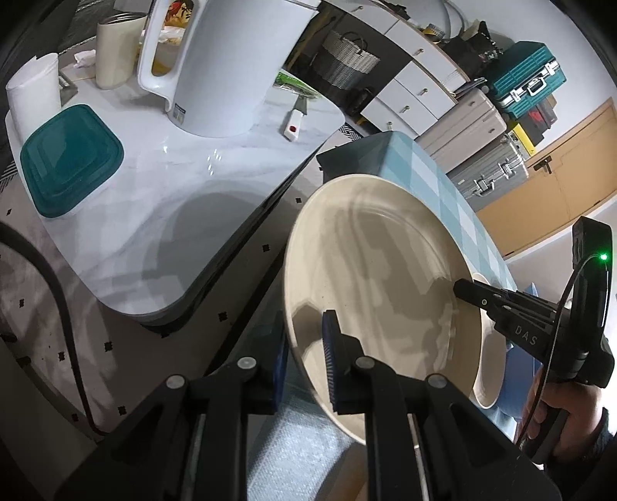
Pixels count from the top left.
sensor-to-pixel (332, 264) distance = 6.1 inches
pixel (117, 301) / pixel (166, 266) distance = 2.3 inches
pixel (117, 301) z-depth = 6.2 inches
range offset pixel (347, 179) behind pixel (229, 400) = 4.0 inches
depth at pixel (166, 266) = 7.6 inches
